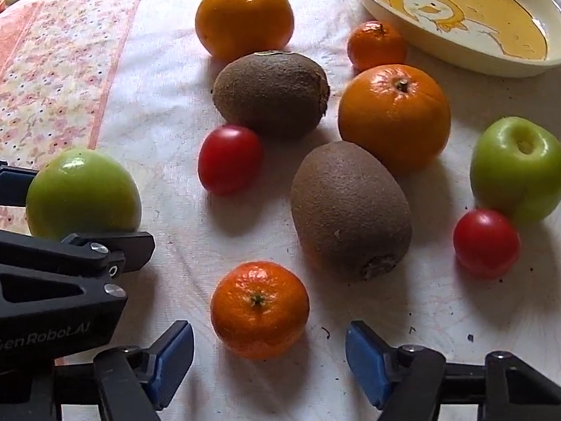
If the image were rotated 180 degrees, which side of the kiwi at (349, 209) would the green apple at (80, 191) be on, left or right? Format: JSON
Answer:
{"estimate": "right"}
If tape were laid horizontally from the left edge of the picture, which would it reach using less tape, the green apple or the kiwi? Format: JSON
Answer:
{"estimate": "the green apple"}
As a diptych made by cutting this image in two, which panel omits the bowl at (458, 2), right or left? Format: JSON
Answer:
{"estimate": "left"}
